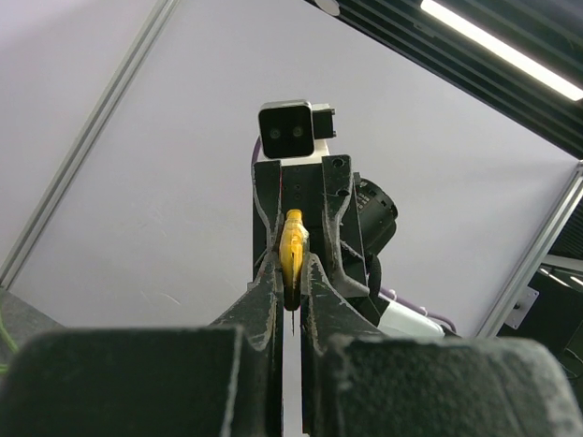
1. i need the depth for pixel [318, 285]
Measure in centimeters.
approximately 10.8 centimeters
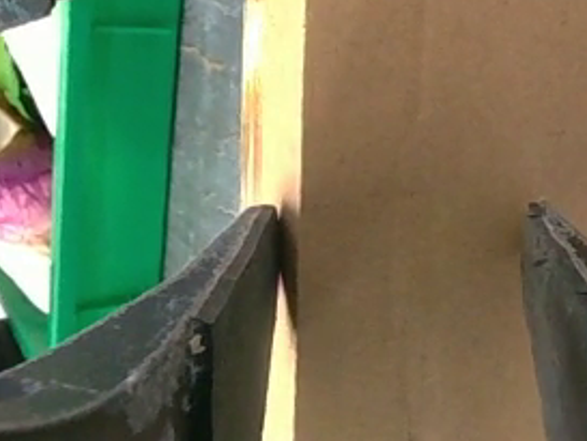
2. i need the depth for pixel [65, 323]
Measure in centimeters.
approximately 45.6 centimeters
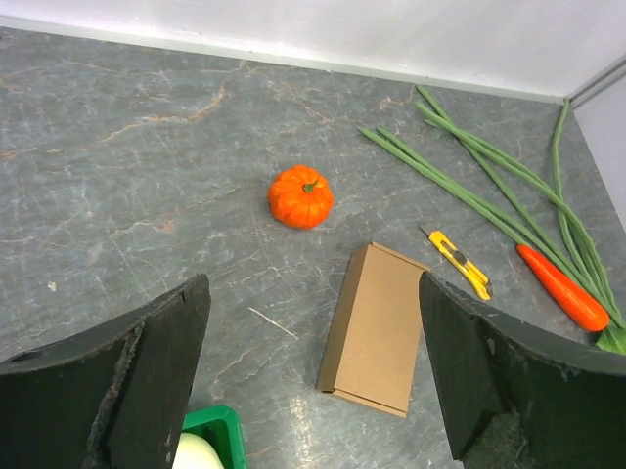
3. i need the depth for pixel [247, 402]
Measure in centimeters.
approximately 40.9 centimeters
